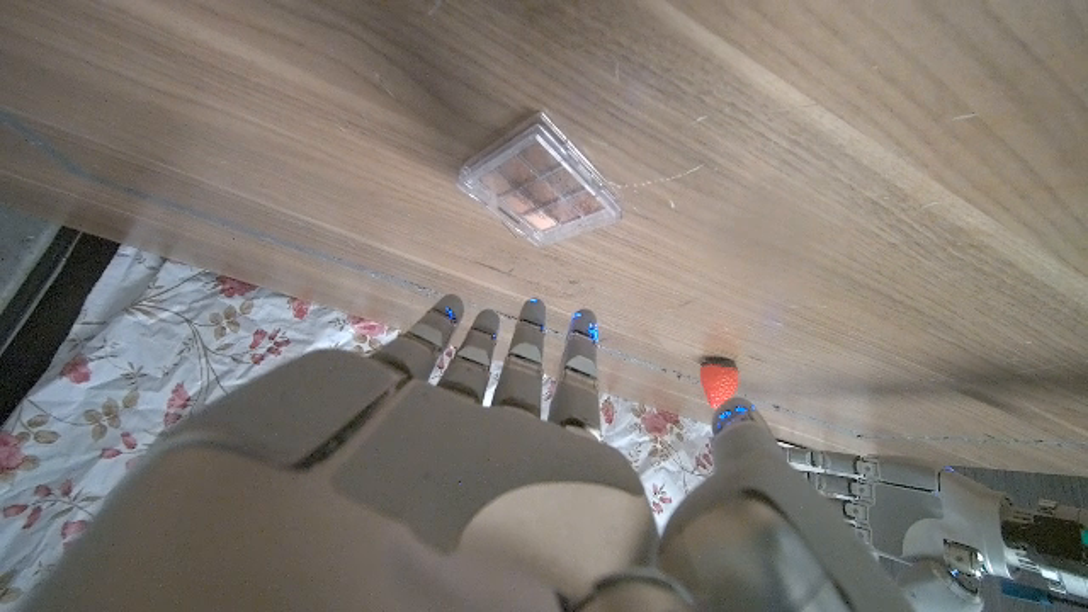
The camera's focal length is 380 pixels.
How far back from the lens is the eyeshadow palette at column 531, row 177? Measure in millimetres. It's roughly 202 millimetres from the lens.
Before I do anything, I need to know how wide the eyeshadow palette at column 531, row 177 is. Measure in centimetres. Around 6.9 centimetres, I'd say.
